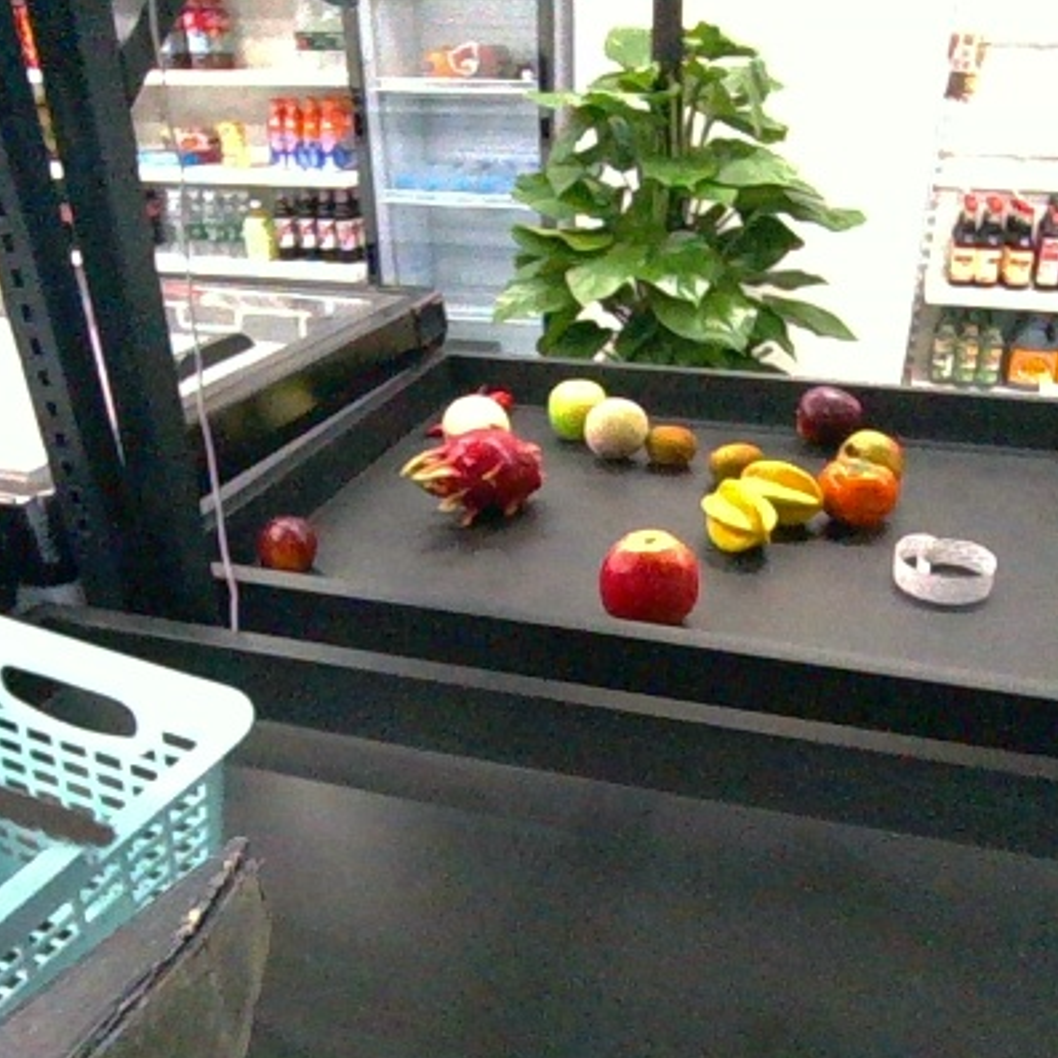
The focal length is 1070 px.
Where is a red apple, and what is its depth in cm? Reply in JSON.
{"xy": [648, 582], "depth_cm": 98.4}
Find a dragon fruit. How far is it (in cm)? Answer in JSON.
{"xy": [481, 470], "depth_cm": 118.1}
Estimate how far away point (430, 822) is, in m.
0.779
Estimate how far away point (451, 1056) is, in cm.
60.7
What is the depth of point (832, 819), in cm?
76.9
